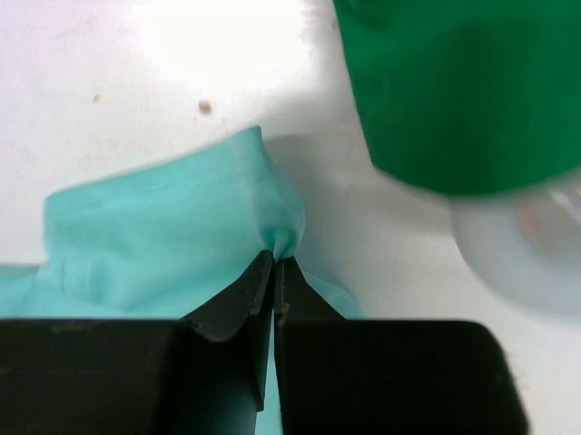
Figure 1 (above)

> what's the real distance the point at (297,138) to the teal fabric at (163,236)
roughly 8.9 cm
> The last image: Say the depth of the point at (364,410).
roughly 3.0 cm
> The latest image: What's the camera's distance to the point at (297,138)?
roughly 18.3 cm
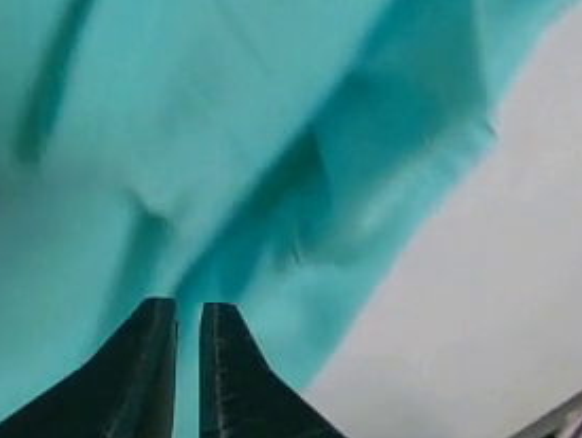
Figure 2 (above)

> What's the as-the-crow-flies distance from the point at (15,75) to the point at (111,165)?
roughly 3.6 cm
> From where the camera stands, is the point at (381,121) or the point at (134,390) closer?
the point at (134,390)
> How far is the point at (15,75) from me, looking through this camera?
roughly 15.5 cm
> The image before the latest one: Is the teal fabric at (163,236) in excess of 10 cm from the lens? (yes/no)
yes
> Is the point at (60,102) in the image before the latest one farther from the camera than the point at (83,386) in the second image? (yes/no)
yes
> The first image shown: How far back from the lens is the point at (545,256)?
roughly 19.9 cm
